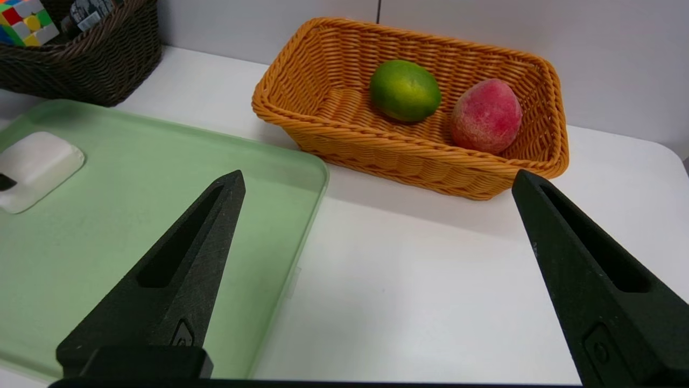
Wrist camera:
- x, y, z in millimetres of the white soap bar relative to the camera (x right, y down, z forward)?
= [-307, -37, 347]
